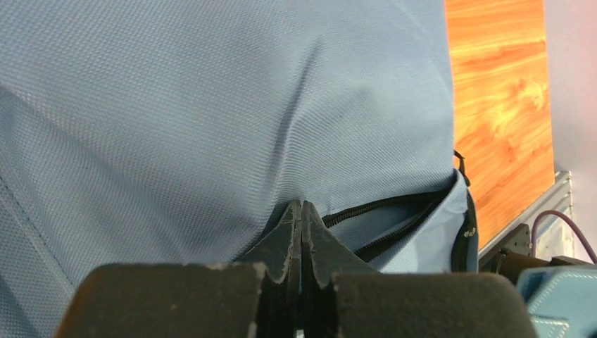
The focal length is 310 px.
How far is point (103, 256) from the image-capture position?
0.117 meters

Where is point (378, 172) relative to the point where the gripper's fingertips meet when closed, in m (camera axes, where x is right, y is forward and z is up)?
(0.042, 0.016, 0.017)

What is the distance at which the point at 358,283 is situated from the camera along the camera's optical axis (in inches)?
1.27

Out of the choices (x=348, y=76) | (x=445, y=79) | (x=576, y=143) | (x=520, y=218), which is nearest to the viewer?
(x=348, y=76)

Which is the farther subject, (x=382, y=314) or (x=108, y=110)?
(x=108, y=110)

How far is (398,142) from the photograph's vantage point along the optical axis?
6.42 inches

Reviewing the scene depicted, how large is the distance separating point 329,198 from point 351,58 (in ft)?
0.224

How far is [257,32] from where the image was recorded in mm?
123

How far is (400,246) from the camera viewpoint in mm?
190

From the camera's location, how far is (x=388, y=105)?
5.98 inches

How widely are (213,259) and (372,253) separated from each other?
9.5 cm

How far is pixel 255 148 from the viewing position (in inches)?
5.00

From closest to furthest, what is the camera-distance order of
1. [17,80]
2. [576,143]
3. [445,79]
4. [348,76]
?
[17,80]
[348,76]
[445,79]
[576,143]

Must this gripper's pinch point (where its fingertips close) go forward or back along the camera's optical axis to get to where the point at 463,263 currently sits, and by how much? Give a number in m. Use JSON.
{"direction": "forward", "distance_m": 0.133}

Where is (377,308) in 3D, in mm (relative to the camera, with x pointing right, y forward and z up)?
(7, 31, -14)

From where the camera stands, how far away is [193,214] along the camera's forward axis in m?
0.123

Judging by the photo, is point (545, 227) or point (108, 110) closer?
point (108, 110)

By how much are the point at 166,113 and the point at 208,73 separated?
0.073ft

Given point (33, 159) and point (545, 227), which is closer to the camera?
point (33, 159)

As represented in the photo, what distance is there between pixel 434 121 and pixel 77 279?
0.182 m

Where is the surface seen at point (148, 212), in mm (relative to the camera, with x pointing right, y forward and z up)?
(-61, 119, -16)

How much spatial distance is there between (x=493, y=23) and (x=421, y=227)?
0.381m

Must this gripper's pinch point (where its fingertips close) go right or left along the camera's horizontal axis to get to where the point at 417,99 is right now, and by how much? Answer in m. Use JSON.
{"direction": "right", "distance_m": 0.061}

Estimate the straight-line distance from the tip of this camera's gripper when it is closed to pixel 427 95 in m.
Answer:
0.091

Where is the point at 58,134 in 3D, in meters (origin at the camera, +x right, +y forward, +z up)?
(-0.083, 0.101, 0.013)

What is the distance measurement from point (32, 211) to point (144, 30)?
0.075m

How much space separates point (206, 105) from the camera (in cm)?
11.8
